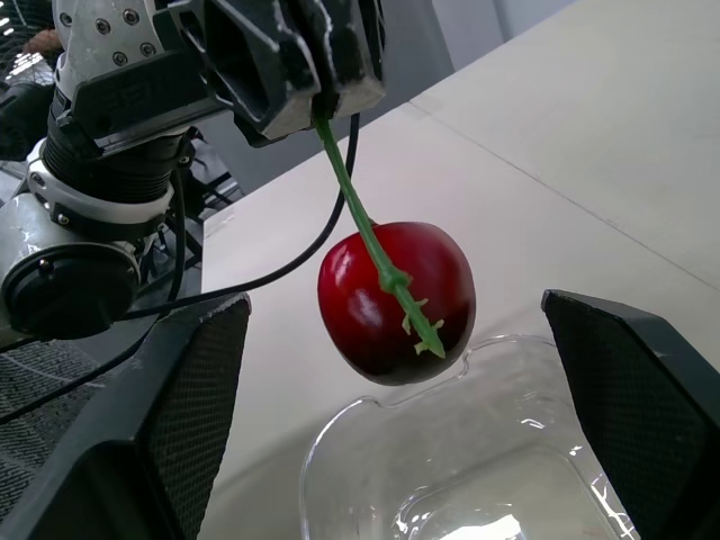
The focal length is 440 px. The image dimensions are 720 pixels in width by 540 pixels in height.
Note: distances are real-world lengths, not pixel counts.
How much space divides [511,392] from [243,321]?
0.227 meters

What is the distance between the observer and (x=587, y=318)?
8.3cm

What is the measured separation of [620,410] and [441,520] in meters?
0.208

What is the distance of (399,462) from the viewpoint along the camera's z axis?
278 mm

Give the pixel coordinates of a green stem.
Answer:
[357,214]

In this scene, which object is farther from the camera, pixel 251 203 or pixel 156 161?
pixel 251 203

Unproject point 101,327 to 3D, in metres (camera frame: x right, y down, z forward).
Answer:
(-0.142, 0.031, 0.238)

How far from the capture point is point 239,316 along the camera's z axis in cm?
9.3

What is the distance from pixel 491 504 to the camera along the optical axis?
239 mm

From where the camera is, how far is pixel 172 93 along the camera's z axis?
15.4 centimetres

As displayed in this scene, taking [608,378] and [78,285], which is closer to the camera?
[608,378]

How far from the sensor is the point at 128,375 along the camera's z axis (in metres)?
0.063

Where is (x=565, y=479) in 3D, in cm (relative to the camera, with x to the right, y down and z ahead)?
(10.8, 11.1, 23.1)

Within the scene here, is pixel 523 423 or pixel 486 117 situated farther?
pixel 486 117

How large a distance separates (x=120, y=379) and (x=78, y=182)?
184mm

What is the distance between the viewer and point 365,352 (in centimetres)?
9.6

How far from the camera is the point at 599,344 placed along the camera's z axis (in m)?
0.079

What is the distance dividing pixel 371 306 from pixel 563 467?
205mm
